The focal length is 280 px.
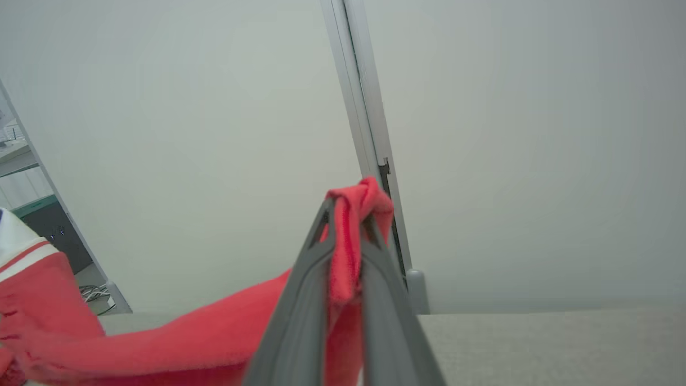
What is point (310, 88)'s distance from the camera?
51.8 centimetres

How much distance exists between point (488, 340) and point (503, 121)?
0.340 metres

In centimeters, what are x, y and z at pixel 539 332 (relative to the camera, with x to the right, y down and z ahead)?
(21.1, 15.0, 28.5)

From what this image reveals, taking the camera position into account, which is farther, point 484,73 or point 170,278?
point 170,278

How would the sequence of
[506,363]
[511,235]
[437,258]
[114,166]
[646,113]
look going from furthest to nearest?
[114,166]
[437,258]
[511,235]
[646,113]
[506,363]

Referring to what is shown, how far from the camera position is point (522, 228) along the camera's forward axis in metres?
0.508

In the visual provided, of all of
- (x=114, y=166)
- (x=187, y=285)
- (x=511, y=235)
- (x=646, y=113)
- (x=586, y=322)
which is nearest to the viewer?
(x=586, y=322)

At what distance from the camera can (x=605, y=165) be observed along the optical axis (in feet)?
1.410

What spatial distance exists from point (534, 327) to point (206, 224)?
27.94 inches

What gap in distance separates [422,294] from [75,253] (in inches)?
84.47

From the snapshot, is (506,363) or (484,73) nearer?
(506,363)

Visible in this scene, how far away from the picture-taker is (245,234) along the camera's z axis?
69.6 centimetres

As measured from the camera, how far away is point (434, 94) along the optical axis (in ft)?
1.521

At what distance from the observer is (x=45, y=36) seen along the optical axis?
0.637 metres

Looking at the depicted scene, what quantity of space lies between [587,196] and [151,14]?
0.894m

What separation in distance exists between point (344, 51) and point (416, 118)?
0.172 meters

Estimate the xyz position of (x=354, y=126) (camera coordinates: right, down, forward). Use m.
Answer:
(0.021, -0.126, 0.524)

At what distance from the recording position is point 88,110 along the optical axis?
684 mm

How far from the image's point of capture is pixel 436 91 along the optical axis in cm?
46.2

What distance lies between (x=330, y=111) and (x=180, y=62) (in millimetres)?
338

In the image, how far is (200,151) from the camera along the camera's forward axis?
637 mm

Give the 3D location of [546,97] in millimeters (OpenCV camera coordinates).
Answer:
(320, -150, 419)

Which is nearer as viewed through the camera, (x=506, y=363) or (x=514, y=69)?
(x=506, y=363)
